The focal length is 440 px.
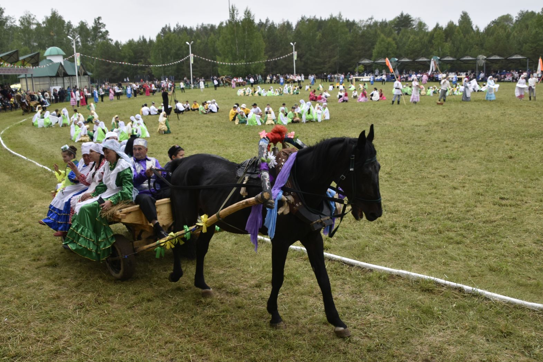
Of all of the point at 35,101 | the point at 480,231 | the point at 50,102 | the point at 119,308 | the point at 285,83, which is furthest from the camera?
the point at 285,83

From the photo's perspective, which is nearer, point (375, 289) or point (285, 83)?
point (375, 289)

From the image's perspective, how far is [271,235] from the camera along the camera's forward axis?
4.88 meters

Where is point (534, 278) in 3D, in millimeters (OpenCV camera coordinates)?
(3541, 1316, 6167)

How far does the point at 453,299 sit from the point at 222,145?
40.8ft

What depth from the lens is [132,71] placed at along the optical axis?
7533cm

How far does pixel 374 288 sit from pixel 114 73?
3051 inches

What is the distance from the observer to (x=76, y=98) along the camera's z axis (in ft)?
124

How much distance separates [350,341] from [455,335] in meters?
1.15

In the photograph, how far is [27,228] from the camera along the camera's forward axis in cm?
850

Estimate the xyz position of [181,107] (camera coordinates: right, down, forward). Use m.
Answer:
(-6.14, -5.01, 29.76)

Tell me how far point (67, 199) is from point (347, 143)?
4.65 metres

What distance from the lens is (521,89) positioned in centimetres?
2774

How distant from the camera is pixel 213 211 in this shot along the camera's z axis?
5.69 metres

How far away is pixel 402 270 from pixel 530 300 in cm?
155

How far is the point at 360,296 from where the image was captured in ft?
19.0

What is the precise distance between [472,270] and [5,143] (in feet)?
63.1

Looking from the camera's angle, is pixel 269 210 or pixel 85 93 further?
pixel 85 93

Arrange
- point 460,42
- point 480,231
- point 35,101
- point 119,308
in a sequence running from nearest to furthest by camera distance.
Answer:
1. point 119,308
2. point 480,231
3. point 35,101
4. point 460,42

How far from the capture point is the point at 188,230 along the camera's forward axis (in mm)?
5428

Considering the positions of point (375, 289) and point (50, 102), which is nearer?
point (375, 289)

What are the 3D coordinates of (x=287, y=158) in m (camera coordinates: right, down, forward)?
(0.18, -0.26, 5.10)

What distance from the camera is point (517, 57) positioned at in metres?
50.9
